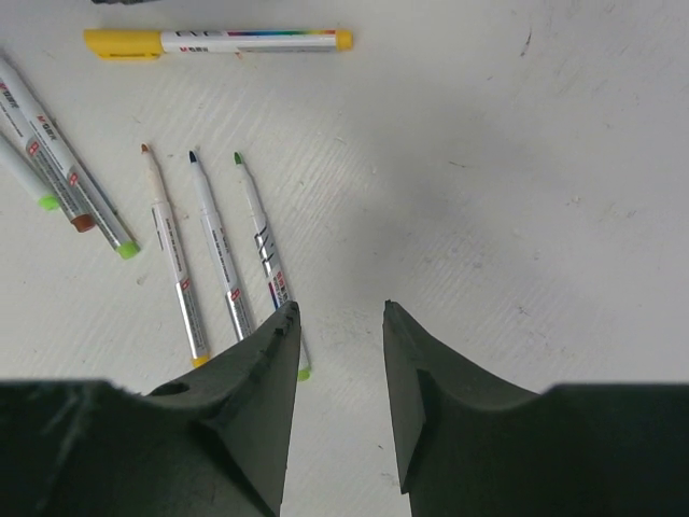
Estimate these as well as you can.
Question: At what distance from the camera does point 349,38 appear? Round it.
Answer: 0.21 meters

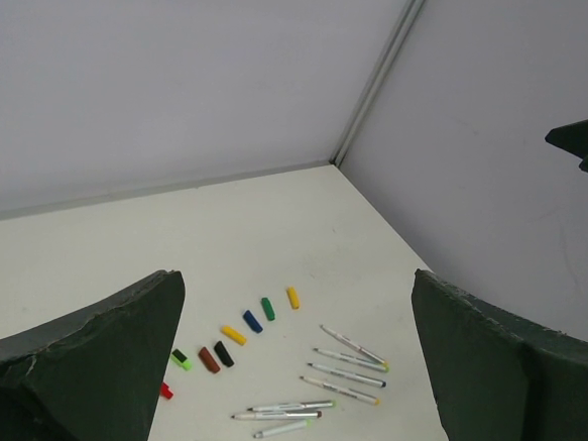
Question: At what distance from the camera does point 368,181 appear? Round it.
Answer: 1.05 meters

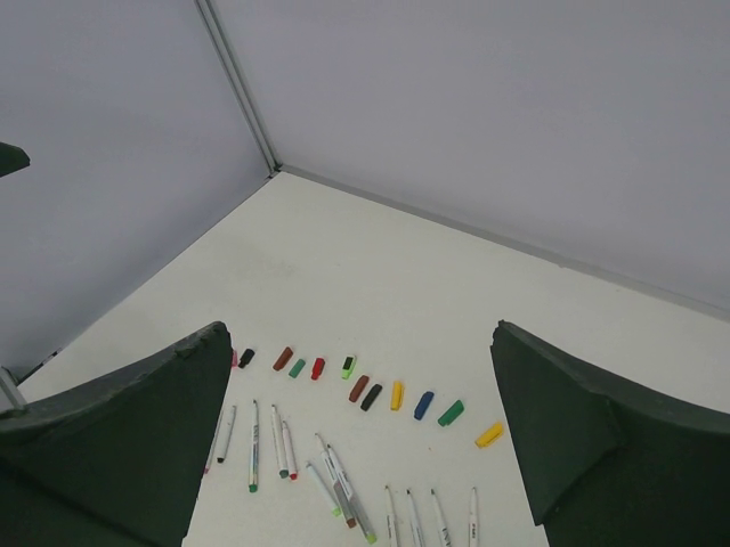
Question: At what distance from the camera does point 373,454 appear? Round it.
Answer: 0.58 meters

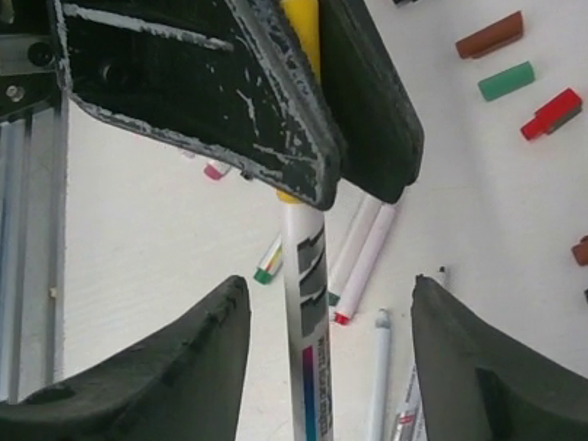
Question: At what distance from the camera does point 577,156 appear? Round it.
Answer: 0.29 meters

